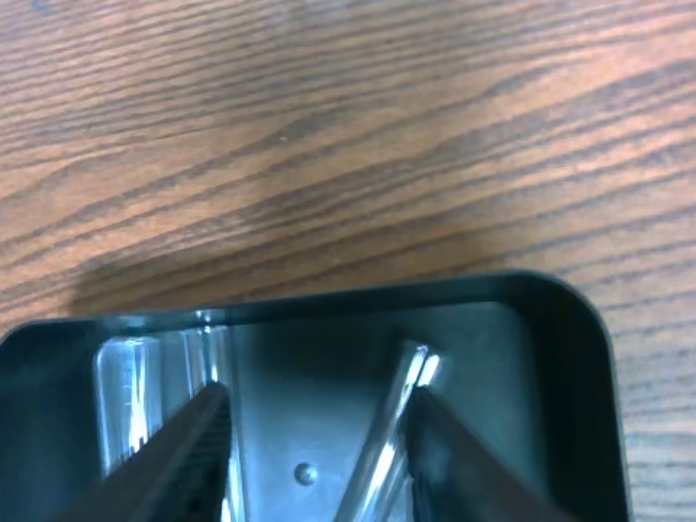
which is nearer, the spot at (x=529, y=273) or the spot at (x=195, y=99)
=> the spot at (x=529, y=273)
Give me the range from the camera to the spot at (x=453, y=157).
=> 17.4 centimetres
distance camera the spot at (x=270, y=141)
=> 18.4 centimetres
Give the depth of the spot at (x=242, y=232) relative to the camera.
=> 18.3 centimetres
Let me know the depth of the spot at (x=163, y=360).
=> 18.3 centimetres
